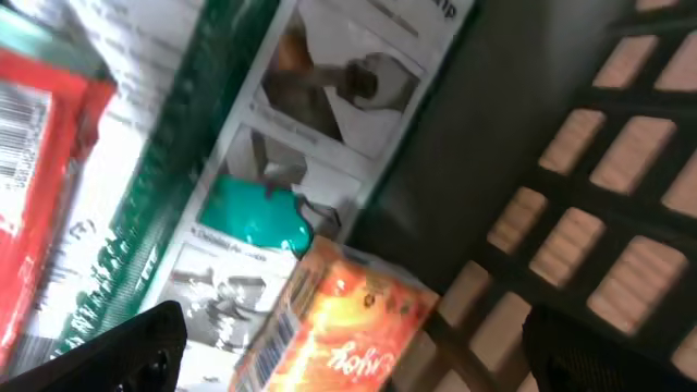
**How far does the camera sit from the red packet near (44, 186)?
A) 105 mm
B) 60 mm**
A

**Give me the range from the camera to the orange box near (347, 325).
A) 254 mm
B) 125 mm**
B

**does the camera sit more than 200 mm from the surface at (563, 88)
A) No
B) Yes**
A

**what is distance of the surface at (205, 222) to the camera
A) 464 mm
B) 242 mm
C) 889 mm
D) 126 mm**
D

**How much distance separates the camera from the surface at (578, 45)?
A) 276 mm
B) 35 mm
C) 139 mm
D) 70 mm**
C

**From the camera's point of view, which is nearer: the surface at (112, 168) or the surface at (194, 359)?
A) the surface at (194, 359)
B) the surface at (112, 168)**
B

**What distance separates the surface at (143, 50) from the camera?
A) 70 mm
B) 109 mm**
B

